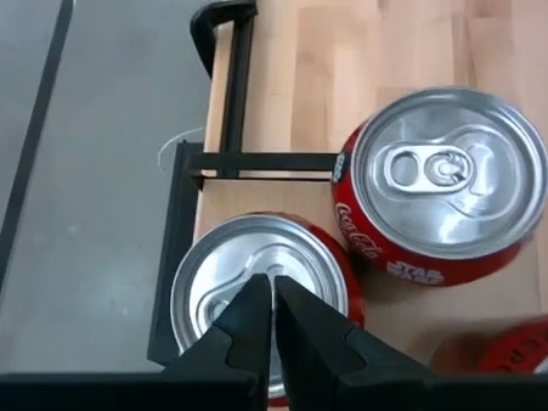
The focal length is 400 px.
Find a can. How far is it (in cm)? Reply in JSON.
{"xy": [441, 176], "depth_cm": 11.3}
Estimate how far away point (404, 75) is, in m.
0.41
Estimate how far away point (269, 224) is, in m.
0.13
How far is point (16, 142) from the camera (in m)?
1.61
